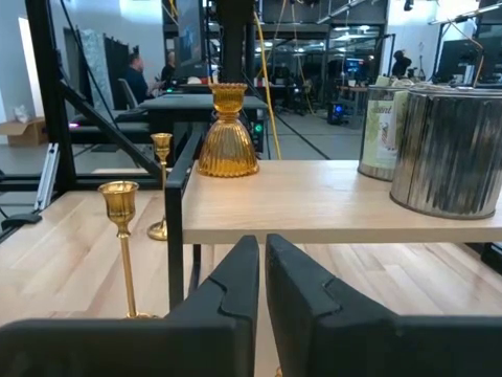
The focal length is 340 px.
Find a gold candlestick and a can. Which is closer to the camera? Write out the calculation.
Gold candlestick: pixel (157, 230), depth ≈ 56.1 cm
Can: pixel (461, 125), depth ≈ 23.6 cm
Depths: 23.6 < 56.1
Answer: can
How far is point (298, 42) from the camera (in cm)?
397.1
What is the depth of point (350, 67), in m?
3.870
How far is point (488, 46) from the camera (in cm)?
345.1
